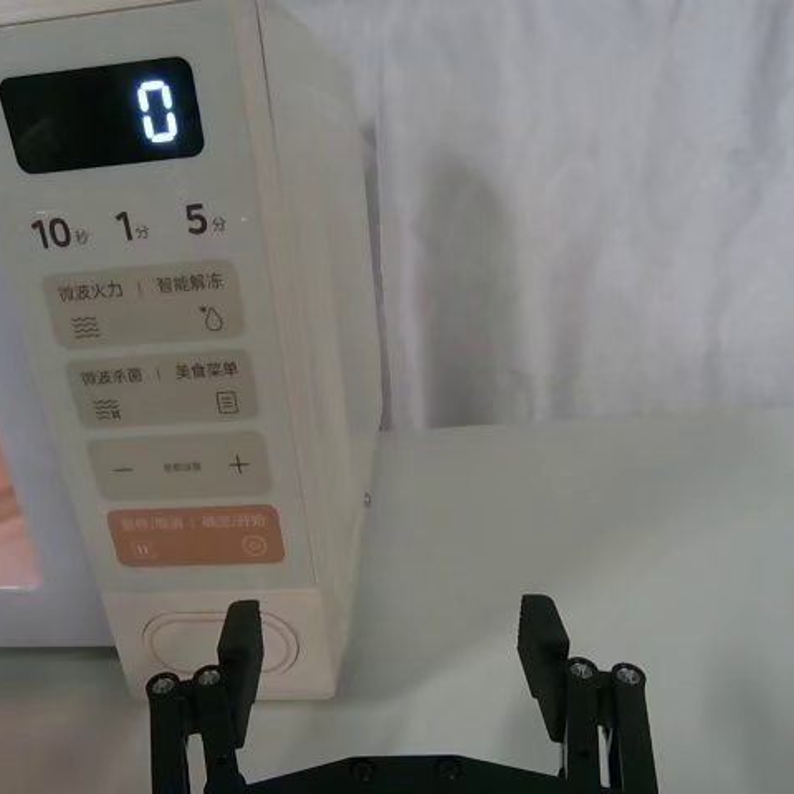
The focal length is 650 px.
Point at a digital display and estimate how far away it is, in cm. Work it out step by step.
Pixel: (101, 116)
Endpoints: (8, 129), (197, 104)
Size in the image = √((197 - 8)² + (129 - 104)²) = 191 px
Actual size ≈ 5.2 cm
Distance = focal length · actual size / size in the image = 650 · 5.2 / 191 = 17.7 cm
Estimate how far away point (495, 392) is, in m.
0.559
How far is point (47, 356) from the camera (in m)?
0.197
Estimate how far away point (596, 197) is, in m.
0.494
